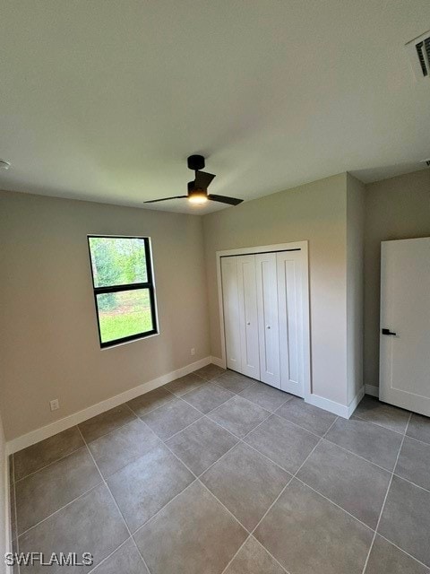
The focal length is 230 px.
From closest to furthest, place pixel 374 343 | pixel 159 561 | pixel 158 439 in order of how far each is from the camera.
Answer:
pixel 159 561 → pixel 158 439 → pixel 374 343

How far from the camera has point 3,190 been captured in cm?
225

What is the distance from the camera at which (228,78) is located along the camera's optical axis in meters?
1.08

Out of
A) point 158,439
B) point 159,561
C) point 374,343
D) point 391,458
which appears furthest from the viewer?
point 374,343

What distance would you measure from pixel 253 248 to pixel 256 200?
0.65 meters

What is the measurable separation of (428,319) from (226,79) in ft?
9.13

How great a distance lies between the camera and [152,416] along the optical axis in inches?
108

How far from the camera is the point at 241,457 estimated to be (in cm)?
208

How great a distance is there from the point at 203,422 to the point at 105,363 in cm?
144

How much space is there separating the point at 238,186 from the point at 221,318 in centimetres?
209

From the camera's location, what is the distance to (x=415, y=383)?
245 cm

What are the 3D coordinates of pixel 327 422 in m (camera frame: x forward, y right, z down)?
(2.45, 1.20, 1.45)

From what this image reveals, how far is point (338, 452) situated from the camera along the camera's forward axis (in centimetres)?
206

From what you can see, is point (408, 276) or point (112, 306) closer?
point (408, 276)

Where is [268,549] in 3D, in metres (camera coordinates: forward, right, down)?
(1.40, 0.33, 1.60)

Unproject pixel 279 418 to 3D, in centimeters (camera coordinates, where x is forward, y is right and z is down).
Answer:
(257, 72, 147)

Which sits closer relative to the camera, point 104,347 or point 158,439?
point 158,439

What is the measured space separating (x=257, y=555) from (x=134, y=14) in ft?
8.74

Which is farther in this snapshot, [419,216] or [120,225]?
[120,225]

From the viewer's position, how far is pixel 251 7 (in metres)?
0.79

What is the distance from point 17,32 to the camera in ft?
2.69

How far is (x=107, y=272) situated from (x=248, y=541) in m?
2.86

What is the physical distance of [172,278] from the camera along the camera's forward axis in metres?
3.57
